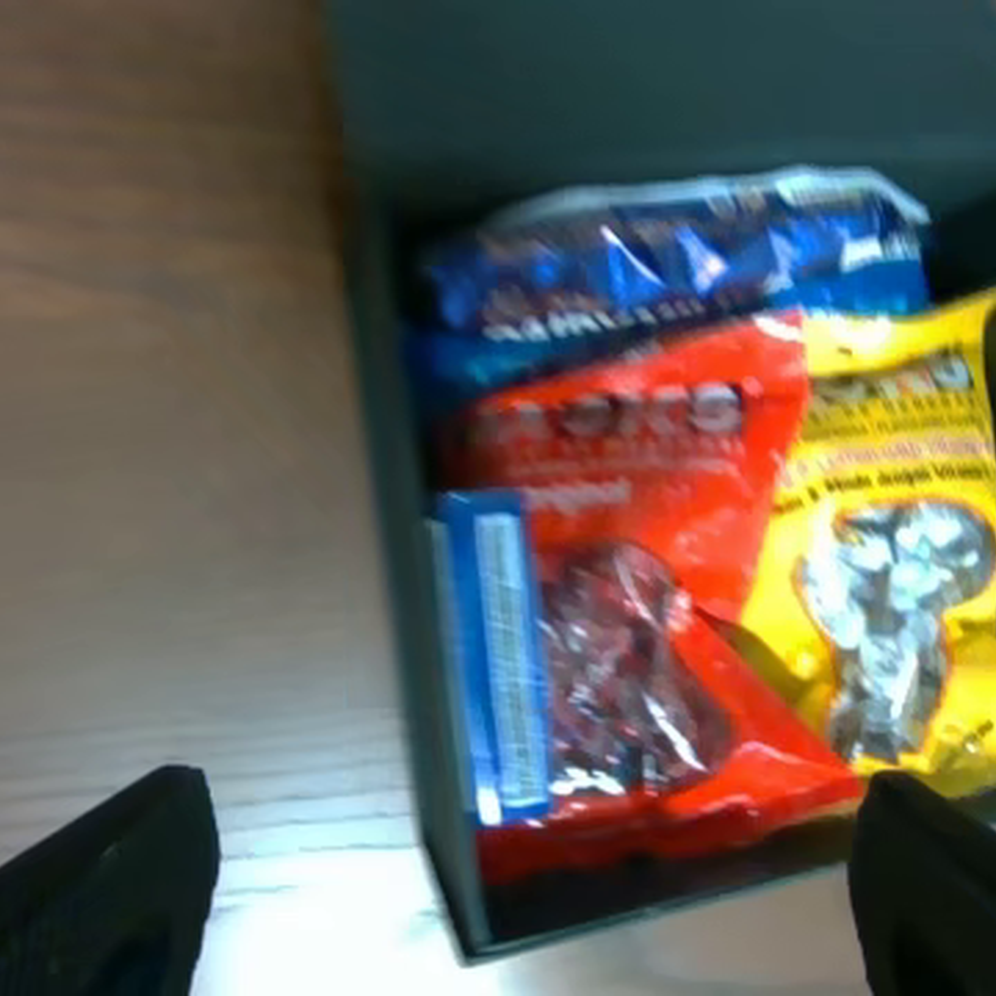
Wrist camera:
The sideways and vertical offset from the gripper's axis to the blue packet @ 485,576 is 0.3 inches to the left and 1.3 inches down.
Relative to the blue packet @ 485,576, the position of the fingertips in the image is lower.
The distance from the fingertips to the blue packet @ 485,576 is 4.3 inches.
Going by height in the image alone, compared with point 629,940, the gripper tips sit higher.
